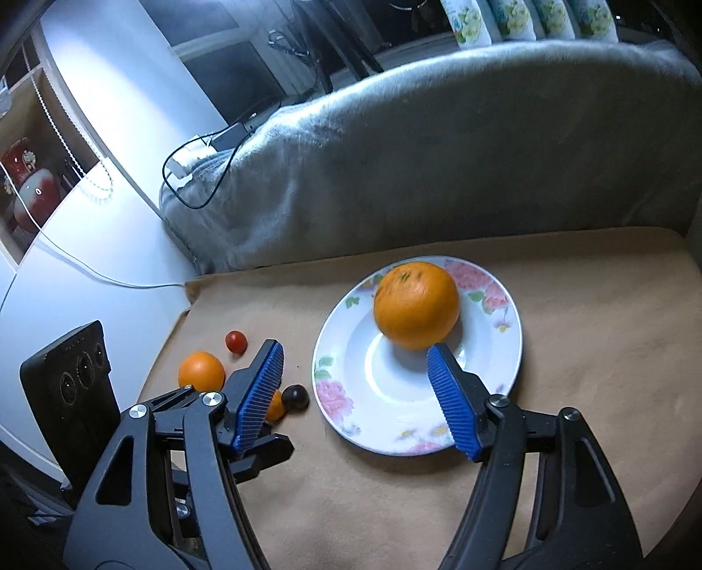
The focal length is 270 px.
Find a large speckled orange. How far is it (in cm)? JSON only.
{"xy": [415, 303], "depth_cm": 19.1}
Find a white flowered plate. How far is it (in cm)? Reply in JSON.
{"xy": [374, 390], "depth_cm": 21.6}
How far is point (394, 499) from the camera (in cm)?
14.8
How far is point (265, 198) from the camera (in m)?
0.300
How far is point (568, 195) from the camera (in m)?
0.174
